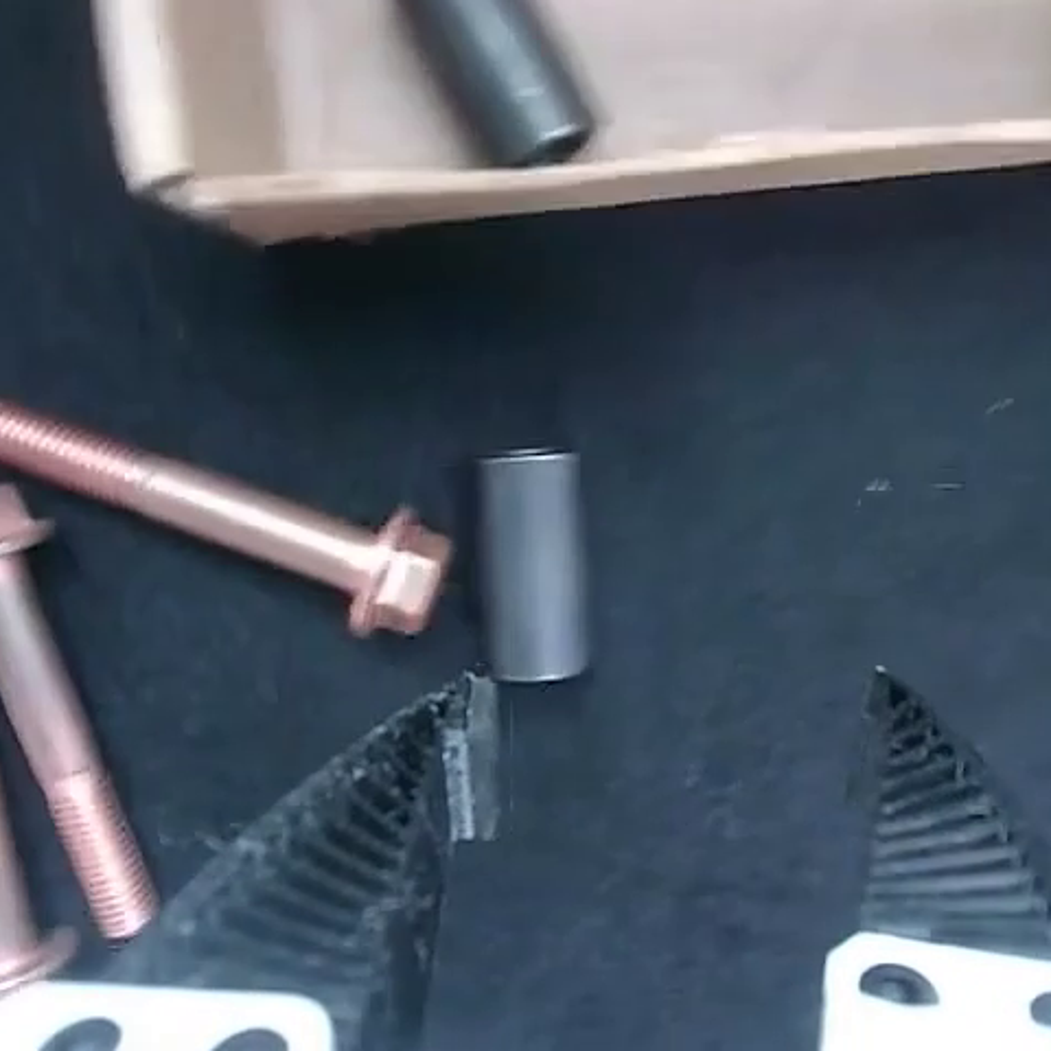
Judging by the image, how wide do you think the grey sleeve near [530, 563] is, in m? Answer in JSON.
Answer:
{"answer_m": 0.017}
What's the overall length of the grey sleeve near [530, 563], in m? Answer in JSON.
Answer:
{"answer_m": 0.037}
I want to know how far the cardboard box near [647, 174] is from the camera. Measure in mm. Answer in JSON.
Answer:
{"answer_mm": 111}
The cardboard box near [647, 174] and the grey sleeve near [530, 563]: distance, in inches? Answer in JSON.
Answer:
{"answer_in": 2.5}
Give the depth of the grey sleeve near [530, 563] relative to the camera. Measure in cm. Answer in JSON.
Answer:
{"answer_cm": 15.2}
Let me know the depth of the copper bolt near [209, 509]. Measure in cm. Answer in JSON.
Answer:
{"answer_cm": 15.2}
